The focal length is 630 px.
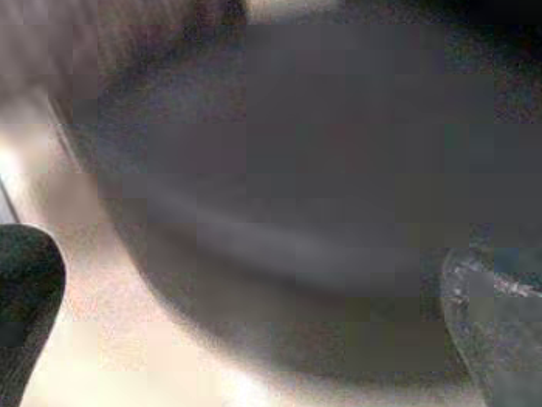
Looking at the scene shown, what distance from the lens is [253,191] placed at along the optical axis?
44.5 cm

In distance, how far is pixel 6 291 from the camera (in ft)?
0.26

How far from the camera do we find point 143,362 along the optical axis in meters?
0.71

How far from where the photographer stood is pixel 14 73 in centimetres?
51.4

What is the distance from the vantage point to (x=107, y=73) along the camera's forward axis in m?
0.54

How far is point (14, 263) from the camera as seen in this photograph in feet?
0.27

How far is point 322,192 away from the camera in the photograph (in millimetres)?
439

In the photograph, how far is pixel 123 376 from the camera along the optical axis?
708mm

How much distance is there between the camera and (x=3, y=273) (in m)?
0.08

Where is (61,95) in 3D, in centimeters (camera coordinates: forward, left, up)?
(53.8, 18.2, 9.4)

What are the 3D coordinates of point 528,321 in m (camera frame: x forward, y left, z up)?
(0.084, -0.032, -0.015)

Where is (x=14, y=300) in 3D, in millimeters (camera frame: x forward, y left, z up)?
(81, 34, -13)
